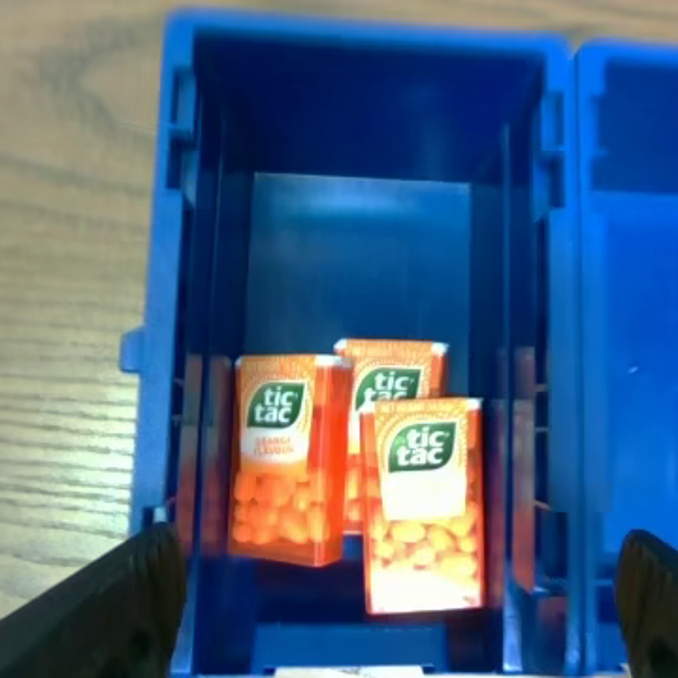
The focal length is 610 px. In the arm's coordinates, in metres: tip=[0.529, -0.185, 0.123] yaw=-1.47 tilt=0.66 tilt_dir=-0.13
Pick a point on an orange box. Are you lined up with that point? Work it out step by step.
Orange box: at (294, 387)
Where the gripper would land, going straight down: (355, 511)
Offset right in the image: about -0.020 m
Offset up in the image: about 0.035 m
Image right, in the arm's axes = (cos(yaw), sin(yaw)) = (cos(-1.47), sin(-1.47)) = (0.101, -0.995)
Image up, in the arm's axes = (-sin(yaw), cos(yaw)) = (0.995, 0.101)
Move = offset right * image right + offset up * image up = -0.020 * (0.101, -0.995) + 0.035 * (0.995, 0.101) = (0.033, 0.023) m
New position = tip + move = (0.529, -0.185) + (0.033, 0.023) = (0.562, -0.162) m
Distance to move = sqrt(0.033^2 + 0.023^2) = 0.040 m
Lined up (within 0.02 m)? 0.040 >= 0.02, so no
